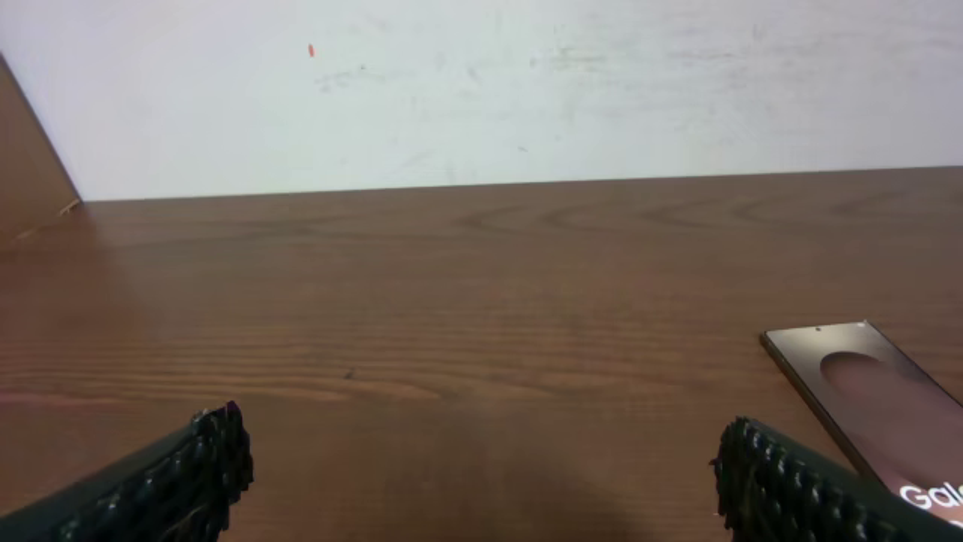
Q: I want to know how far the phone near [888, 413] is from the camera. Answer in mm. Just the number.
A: 279
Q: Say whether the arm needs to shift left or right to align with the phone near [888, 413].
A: right
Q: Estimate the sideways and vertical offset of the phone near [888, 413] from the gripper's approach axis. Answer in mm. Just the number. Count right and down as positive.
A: (233, 124)
